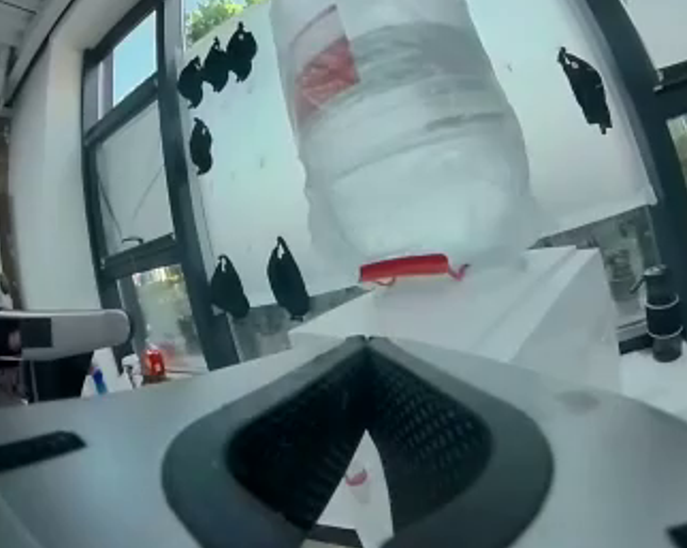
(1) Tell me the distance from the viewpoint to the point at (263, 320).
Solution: About 1.37 m.
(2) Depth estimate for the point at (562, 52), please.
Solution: About 0.66 m.
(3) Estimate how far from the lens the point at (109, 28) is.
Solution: About 1.50 m.
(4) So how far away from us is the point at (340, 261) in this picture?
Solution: About 0.36 m.
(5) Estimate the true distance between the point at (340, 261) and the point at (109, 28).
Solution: About 2.51 m.
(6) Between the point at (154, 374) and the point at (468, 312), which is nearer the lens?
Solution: The point at (468, 312).
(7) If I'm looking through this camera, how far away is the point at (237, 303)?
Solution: About 1.37 m.
